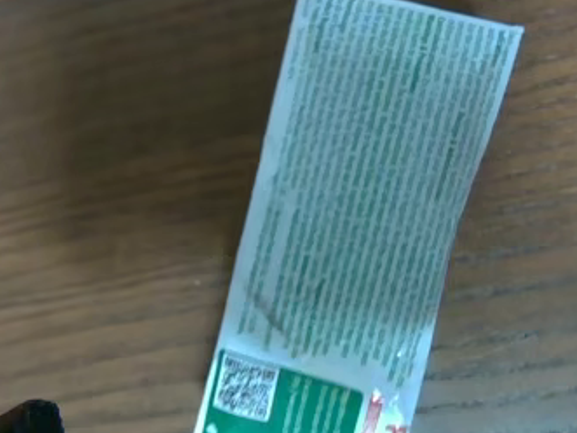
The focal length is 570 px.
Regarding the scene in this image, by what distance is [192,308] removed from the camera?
16.5 centimetres

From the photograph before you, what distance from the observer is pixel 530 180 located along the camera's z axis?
0.15 metres

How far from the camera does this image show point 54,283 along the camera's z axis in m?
0.17

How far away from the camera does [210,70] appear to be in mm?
161

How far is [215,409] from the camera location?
13.3 centimetres

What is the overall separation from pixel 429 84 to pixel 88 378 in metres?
0.13

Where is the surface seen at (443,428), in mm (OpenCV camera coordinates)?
(44, 60, 157)

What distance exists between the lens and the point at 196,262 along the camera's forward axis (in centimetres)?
16.4

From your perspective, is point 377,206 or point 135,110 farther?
point 135,110

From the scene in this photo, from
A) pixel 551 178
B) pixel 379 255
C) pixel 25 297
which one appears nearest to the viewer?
pixel 379 255

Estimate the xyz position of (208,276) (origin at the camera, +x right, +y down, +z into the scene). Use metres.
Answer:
(-0.023, 0.017, 0.164)

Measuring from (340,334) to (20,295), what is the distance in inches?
4.05

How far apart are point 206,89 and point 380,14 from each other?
0.06m

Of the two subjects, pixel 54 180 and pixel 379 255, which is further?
pixel 54 180

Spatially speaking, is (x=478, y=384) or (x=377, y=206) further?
(x=478, y=384)

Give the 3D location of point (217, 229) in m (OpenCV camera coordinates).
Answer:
(-0.020, 0.004, 0.163)

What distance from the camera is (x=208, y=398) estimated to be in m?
0.14

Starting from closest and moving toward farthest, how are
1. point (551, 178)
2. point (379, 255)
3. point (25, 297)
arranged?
1. point (379, 255)
2. point (551, 178)
3. point (25, 297)

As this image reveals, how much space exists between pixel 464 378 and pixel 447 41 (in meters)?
0.09

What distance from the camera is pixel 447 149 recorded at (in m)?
0.12

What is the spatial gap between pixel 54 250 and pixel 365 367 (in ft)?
0.33

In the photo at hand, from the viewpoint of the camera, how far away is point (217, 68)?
0.526ft
